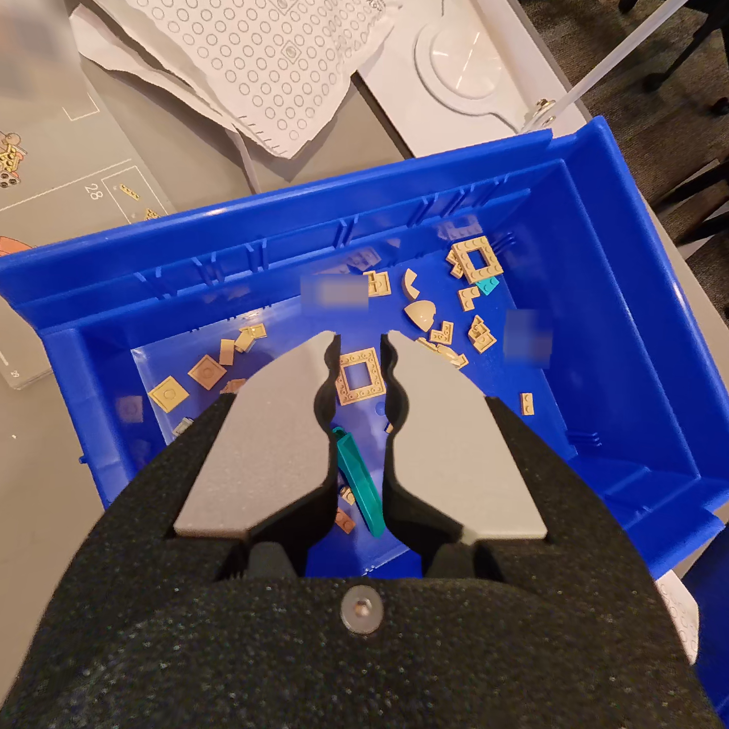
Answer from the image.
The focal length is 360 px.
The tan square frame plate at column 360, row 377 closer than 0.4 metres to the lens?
Yes

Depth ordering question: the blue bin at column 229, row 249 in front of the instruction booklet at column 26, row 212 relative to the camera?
Yes

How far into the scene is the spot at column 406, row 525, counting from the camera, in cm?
7.3 centimetres

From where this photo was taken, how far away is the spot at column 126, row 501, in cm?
6.7 centimetres

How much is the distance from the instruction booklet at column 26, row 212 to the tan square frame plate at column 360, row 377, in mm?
220 millimetres

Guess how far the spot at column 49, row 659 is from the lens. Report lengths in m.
0.047 metres

